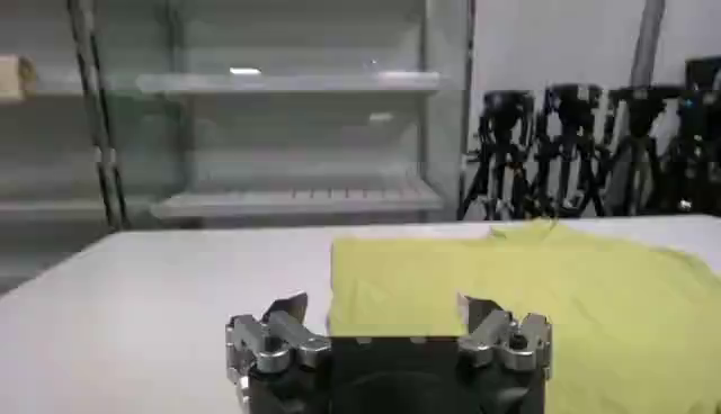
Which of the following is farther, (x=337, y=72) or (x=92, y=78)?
(x=337, y=72)

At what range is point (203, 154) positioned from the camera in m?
1.429

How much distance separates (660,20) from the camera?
1659mm

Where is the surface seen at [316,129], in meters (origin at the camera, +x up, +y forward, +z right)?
(0.319, 1.451, -0.178)

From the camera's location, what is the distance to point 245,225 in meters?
1.482

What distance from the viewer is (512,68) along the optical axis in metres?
1.640

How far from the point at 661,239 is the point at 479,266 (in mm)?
357

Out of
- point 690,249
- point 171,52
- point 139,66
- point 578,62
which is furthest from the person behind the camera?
point 578,62

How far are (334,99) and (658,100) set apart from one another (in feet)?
3.777

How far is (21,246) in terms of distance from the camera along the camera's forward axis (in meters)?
1.364

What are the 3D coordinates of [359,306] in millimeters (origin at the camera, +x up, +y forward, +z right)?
(-108, 422, -2)

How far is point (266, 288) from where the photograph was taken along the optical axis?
0.466m

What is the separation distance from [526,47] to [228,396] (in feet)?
5.901

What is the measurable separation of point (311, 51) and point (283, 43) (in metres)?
0.108

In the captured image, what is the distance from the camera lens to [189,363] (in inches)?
12.91

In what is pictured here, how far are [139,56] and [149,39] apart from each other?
0.105 metres

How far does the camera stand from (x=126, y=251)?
591mm

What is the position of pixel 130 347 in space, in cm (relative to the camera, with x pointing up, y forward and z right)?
(-12.9, 35.2, -22.1)

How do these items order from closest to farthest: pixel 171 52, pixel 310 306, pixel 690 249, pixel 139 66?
1. pixel 310 306
2. pixel 690 249
3. pixel 139 66
4. pixel 171 52

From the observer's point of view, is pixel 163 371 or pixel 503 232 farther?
pixel 503 232

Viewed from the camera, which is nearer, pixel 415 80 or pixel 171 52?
pixel 415 80

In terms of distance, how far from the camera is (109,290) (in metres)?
0.461

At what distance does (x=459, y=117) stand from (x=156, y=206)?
3.044ft
